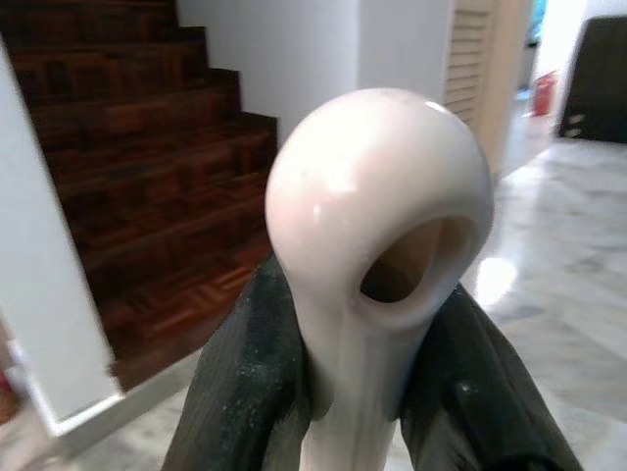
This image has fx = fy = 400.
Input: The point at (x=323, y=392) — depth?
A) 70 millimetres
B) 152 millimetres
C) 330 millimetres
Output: A)
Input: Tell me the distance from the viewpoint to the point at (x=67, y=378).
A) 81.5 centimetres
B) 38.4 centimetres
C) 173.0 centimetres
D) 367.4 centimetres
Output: A)
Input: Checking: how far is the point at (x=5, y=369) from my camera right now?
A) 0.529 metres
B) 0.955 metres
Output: B)
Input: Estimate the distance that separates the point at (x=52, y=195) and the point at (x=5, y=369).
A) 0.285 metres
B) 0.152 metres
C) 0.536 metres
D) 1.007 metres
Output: C)
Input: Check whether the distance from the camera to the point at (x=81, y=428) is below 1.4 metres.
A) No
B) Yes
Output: B)
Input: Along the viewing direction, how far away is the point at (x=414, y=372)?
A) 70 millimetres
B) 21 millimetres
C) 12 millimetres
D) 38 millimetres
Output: A)
